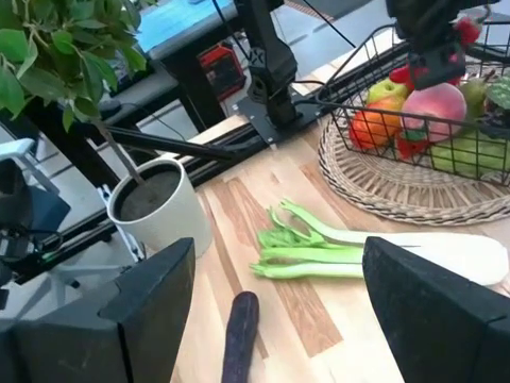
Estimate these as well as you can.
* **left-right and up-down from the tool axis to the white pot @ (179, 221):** Left by 12 cm; down by 17 cm.
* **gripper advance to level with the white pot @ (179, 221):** 37 cm.
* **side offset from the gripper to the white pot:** Left by 12 cm.
